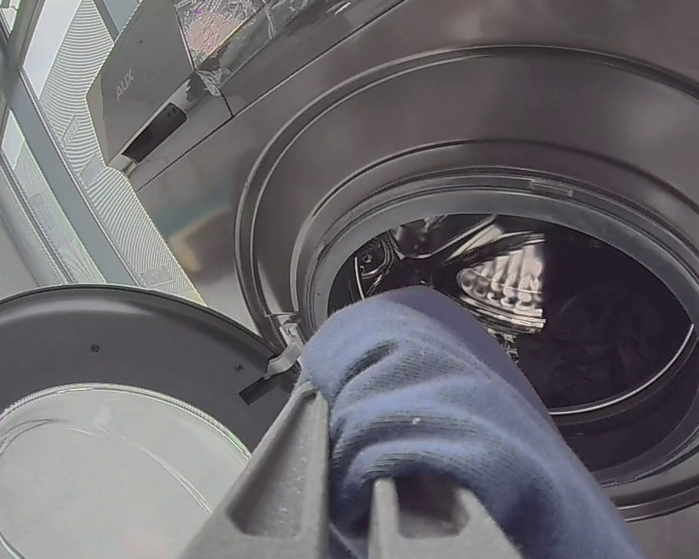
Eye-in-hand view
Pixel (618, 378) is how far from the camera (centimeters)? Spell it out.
thirty-six centimetres
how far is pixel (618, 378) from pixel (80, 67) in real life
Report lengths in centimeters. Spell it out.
two hundred twenty centimetres
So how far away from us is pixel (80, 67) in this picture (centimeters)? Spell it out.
one hundred forty-eight centimetres
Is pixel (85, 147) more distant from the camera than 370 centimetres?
nope
